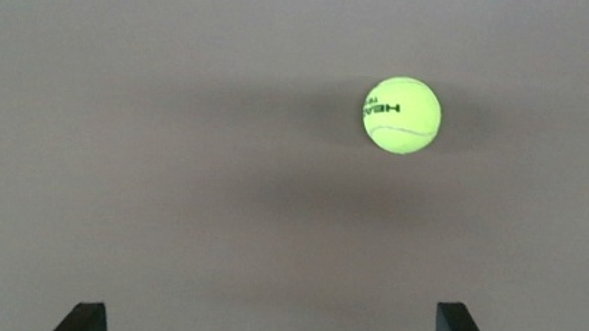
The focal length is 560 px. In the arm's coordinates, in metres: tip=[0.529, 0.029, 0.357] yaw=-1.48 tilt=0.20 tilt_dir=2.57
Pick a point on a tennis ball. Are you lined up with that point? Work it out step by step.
Tennis ball: pixel (401, 115)
Spot straight below the gripper: (344, 74)
Gap right in the picture ≈ 0.049 m
Gap up in the picture ≈ -0.023 m
Picture right, in the arm's axes = (cos(yaw), sin(yaw)) = (cos(-1.48), sin(-1.48)) = (0.091, -0.996)
Picture up, in the arm's axes = (-sin(yaw), cos(yaw)) = (0.996, 0.091)
Move = gap right × picture right + gap up × picture up = 0.049 × (0.091, -0.996) + (-0.023) × (0.996, 0.091) = (-0.018, -0.051) m
New position = tip + move = (0.529, 0.029) + (-0.018, -0.051) = (0.511, -0.022) m
Length of the move = √((-0.018)² + (-0.051)²) = 0.054 m
Lined up (within 0.02 m)? 0.054 ≥ 0.02, so no
